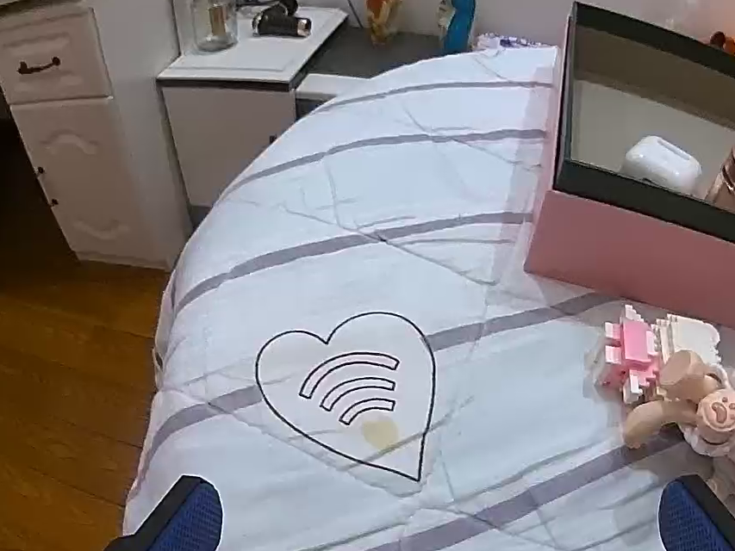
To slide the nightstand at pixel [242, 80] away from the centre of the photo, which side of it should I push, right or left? Right
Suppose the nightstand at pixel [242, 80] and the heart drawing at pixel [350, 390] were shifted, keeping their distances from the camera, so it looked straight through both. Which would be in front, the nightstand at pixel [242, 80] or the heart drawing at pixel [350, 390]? The heart drawing
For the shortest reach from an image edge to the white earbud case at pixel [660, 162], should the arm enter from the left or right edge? Right
